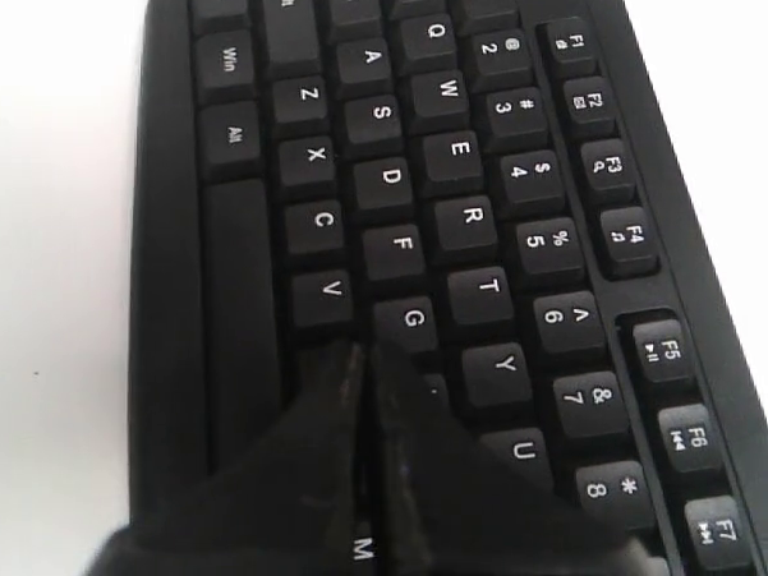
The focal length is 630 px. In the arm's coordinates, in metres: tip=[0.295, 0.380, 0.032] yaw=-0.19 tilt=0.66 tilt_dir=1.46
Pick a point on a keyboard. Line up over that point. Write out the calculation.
Keyboard: at (417, 155)
Where the gripper would land: (368, 424)
Gap right in the picture ≈ 0.012 m
Gap up in the picture ≈ 0.069 m
Picture right, in the arm's axes = (cos(yaw), sin(yaw)) = (cos(-0.19), sin(-0.19)) = (0.982, -0.189)
Picture up, in the arm's axes = (-sin(yaw), cos(yaw)) = (0.189, 0.982)
Move = gap right · picture right + gap up · picture up = 0.012 · (0.982, -0.189) + 0.069 · (0.189, 0.982) = (0.025, 0.065) m
Target = tip + move = (0.295, 0.380) + (0.025, 0.065) = (0.320, 0.445) m
Length of the move = √(0.025² + 0.065²) = 0.070 m
Already lined up (within 0.02 m)? 0.070 ≥ 0.02, so no
